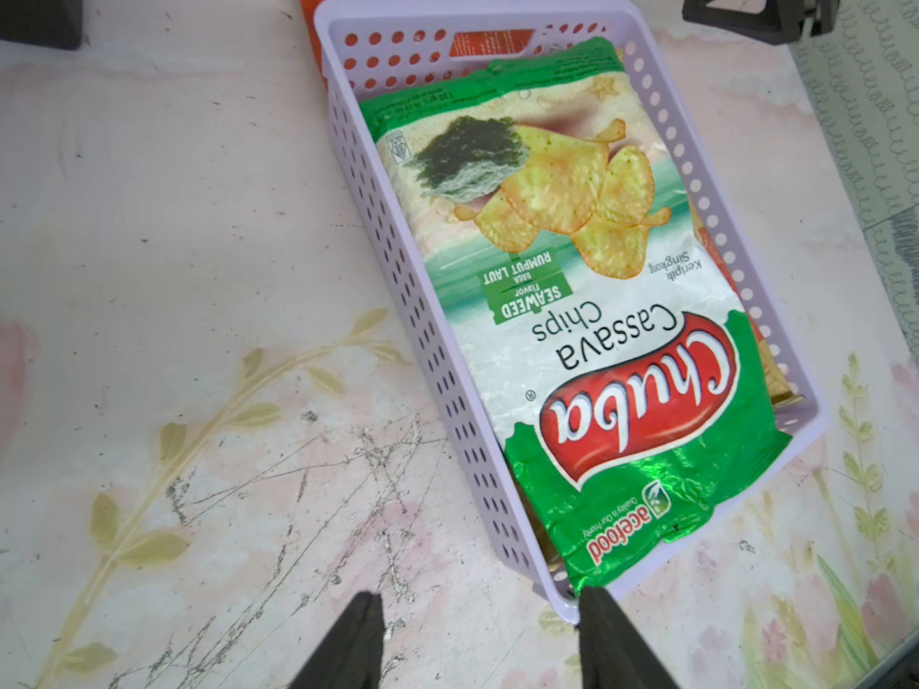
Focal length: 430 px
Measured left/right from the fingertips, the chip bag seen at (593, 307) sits 66 millimetres to the right.
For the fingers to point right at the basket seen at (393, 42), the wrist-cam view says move up.
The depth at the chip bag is 255 millimetres.
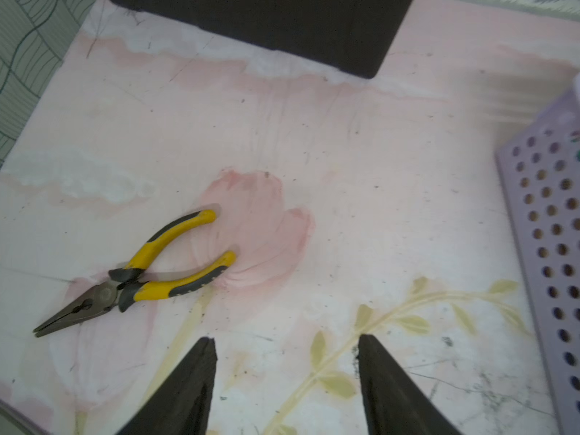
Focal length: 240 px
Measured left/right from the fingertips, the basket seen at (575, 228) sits 210 millimetres to the right.
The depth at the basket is 177 millimetres.
